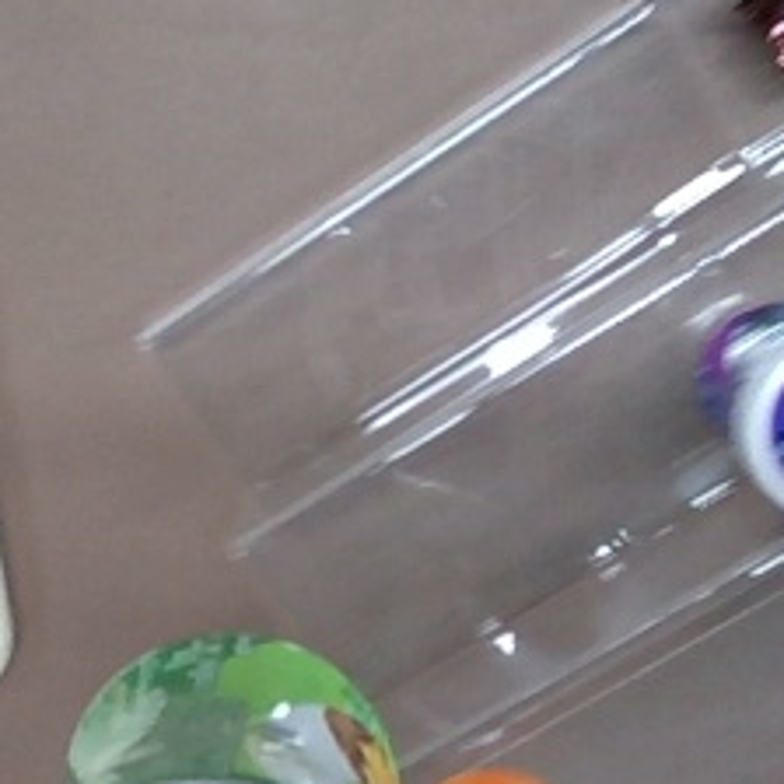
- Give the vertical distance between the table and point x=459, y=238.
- 0.0 inches
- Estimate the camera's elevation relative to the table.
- 21.8 inches
